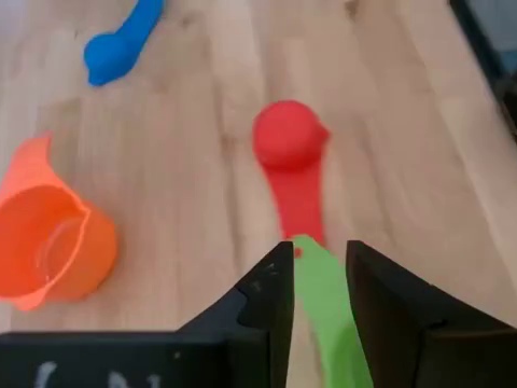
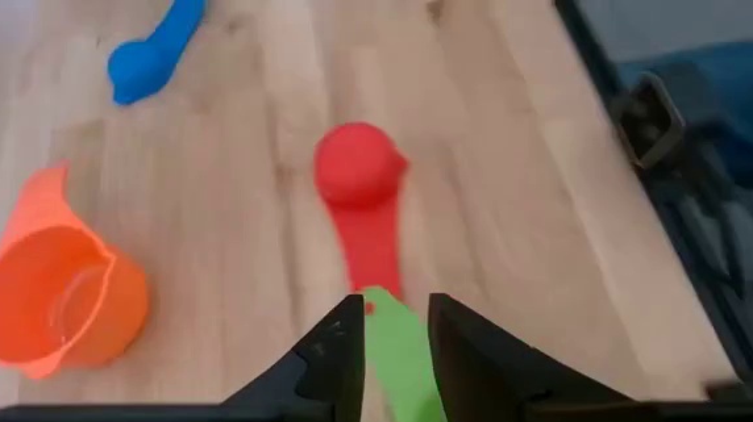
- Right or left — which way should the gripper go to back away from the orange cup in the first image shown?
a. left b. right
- b
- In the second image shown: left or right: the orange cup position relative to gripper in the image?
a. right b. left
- b
